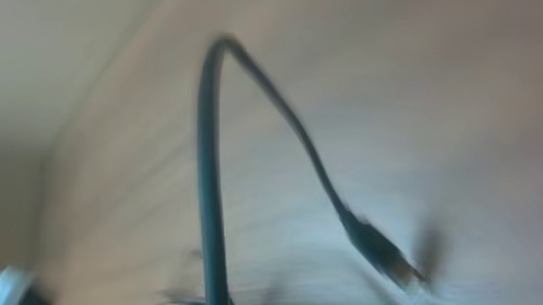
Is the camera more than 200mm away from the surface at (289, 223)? yep
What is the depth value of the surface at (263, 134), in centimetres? 34.9cm
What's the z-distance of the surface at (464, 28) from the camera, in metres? 0.236m
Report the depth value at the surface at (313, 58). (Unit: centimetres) 32.0cm
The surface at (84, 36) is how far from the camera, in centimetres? 65.3cm
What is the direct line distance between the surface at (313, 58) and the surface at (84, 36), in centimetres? 45.9cm
